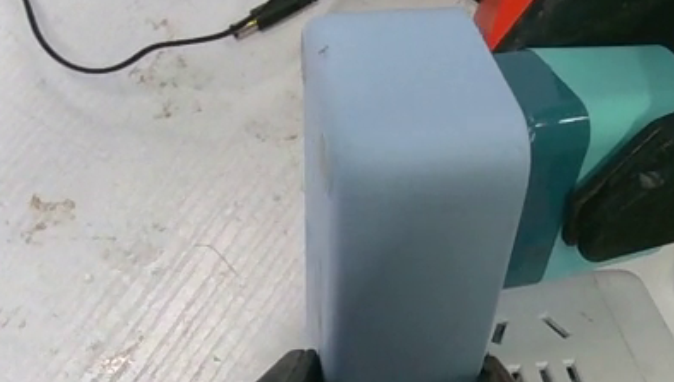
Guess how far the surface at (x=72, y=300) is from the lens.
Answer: Roughly 11.0 inches.
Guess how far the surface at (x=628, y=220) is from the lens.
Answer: Roughly 4.8 inches.
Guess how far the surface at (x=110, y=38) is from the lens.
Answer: Roughly 11.6 inches.
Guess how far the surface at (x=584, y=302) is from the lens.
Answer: Roughly 6.3 inches.
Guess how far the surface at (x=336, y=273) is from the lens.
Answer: Roughly 4.2 inches.
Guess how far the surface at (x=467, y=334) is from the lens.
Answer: Roughly 4.5 inches.
